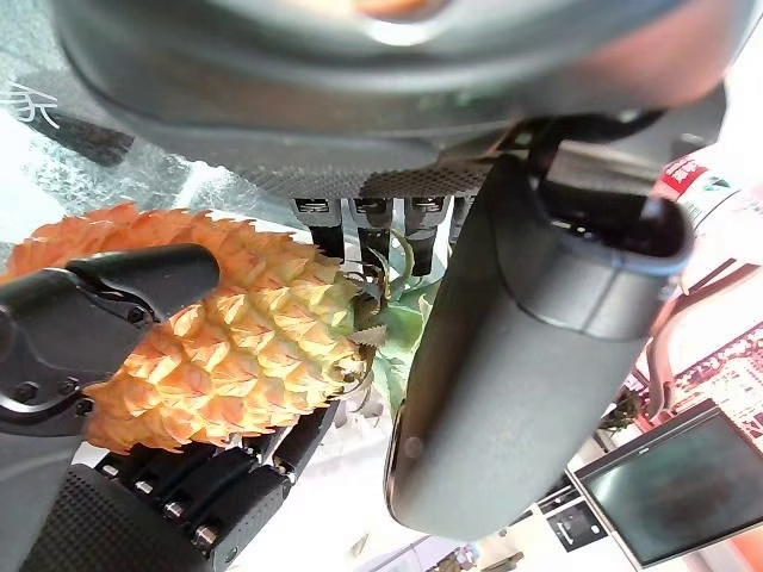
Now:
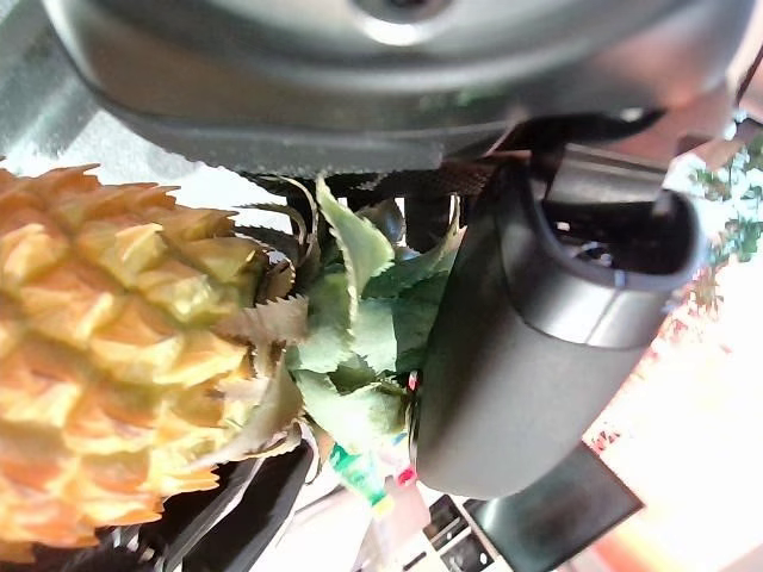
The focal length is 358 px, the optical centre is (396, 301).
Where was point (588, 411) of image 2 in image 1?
on the gripper
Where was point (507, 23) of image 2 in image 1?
on the gripper
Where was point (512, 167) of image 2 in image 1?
on the gripper
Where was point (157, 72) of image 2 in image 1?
on the gripper
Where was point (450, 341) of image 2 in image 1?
on the gripper
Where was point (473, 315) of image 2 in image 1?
on the gripper
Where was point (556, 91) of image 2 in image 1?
on the gripper
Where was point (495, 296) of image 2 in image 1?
on the gripper
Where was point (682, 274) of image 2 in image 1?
on the gripper
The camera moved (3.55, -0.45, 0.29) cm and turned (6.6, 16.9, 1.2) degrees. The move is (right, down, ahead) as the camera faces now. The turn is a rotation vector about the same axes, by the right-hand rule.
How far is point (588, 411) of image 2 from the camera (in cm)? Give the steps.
Match in image 1: it moves with the camera, so can't triangulate
Depth by eye ≈ 6.4 cm
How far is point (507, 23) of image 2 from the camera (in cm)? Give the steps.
Match in image 1: it moves with the camera, so can't triangulate
Depth by eye ≈ 3.8 cm
